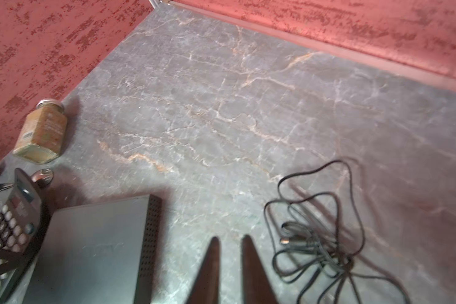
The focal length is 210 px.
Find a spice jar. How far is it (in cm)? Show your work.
Pixel: (38, 144)
Edge pixels: (32, 161), (57, 100)
Span in pixels = √((57 - 32)² + (161 - 100)²) = 66 px
Real span ≈ 11.8 cm
Depth = focal length · real span / span in pixels = 210 · 11.8 / 66 = 37.5 cm
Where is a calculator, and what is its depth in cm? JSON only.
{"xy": [16, 232], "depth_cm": 29.7}
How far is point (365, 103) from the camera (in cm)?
22.7
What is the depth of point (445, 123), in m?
0.192
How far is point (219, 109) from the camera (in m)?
0.300
